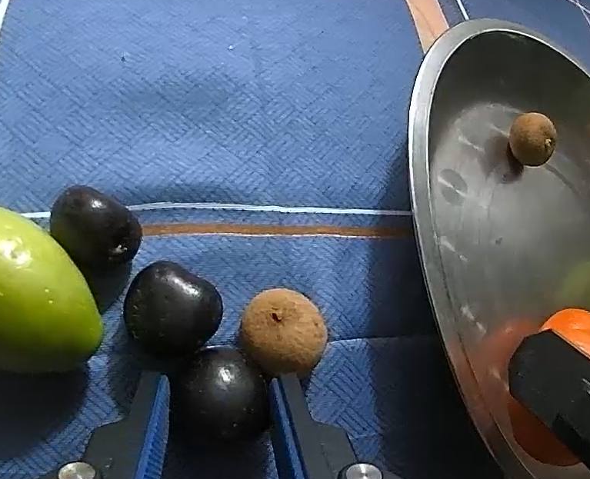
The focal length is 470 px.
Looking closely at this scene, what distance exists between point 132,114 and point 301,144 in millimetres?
61

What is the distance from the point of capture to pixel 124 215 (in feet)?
0.40

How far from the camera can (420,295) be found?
0.561 ft

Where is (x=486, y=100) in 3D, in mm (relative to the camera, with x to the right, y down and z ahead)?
(99, -70, 219)

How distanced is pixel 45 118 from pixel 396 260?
0.437ft

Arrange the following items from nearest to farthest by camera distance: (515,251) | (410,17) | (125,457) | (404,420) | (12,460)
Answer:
(125,457) < (12,460) < (404,420) < (515,251) < (410,17)

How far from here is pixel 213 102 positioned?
162 mm

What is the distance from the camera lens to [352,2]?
20.9 centimetres

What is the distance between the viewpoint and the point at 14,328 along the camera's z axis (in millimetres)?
93

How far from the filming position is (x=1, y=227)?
0.10 m

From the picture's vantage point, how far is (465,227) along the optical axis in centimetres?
19.3

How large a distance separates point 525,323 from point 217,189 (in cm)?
14.6

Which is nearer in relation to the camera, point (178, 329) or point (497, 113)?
point (178, 329)

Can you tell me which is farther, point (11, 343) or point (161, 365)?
point (161, 365)

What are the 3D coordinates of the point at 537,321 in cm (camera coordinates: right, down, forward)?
(11.4, 3.6, 19.6)

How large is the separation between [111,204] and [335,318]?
80mm

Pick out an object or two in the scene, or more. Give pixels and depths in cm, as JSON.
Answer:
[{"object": "small brown fruit", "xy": [533, 139], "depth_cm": 20.4}, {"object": "blue checked cloth", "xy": [168, 28], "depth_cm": 16.6}, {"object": "green mango", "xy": [6, 289], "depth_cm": 9.2}, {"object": "orange", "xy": [533, 435], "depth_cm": 12.9}]

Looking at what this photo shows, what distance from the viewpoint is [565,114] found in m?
0.24
